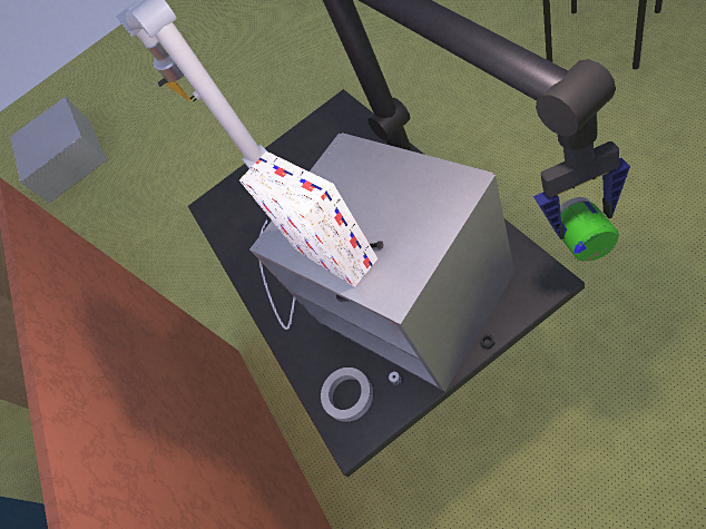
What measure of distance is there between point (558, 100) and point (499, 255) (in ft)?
1.307

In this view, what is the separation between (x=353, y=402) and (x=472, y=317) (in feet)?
1.044

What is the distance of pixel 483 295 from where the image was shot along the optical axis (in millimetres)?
1045

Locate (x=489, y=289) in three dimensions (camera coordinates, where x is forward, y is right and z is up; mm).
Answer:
(1057, 279, -50)

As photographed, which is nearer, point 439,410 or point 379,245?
point 379,245

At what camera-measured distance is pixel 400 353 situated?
3.706 feet

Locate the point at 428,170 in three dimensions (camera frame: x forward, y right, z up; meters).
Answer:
(0.943, 0.137, 0.171)

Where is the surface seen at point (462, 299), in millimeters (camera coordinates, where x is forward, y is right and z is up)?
(963, 205, -64)

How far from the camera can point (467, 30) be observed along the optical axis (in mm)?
782

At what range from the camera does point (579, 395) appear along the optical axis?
5.568ft

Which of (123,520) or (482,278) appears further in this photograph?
(482,278)

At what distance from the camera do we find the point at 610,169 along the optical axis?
0.818m

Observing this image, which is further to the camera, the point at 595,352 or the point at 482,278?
the point at 595,352

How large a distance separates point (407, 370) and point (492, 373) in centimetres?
83.6

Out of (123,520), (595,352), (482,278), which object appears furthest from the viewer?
(595,352)

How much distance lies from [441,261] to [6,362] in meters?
2.167

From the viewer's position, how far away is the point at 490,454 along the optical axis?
1.699 metres

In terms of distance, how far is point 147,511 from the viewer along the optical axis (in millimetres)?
931

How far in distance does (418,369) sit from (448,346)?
13.2 centimetres

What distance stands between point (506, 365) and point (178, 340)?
1.128 m

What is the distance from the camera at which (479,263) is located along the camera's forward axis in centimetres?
96.6

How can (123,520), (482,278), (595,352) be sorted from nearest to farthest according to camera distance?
(123,520), (482,278), (595,352)

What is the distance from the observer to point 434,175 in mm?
931
